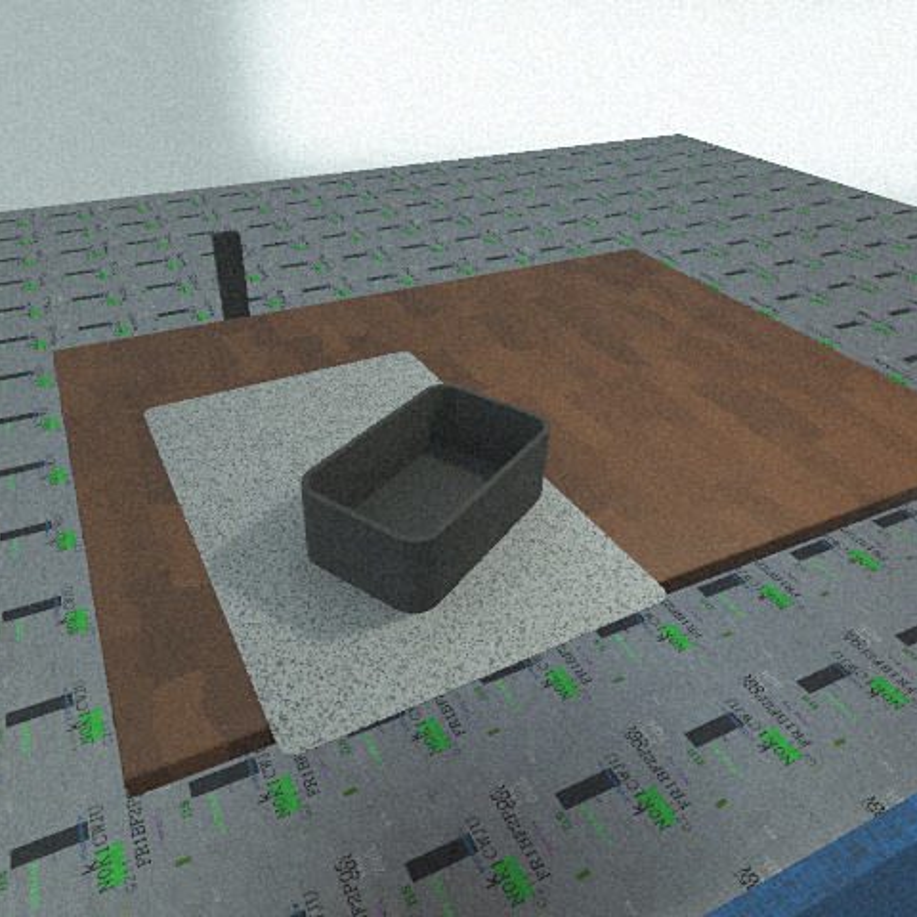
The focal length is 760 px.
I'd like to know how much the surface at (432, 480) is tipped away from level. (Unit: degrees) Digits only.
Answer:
0
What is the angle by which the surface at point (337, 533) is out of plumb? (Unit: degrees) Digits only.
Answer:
0
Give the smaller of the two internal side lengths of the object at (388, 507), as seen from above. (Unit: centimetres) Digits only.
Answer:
15.6
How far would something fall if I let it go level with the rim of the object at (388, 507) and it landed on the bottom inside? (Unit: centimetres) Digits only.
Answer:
9.0
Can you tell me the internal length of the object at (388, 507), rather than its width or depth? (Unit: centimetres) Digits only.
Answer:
26.2
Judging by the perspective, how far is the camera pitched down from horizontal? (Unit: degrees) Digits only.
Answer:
35
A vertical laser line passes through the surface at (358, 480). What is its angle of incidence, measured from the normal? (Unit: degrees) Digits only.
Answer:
90
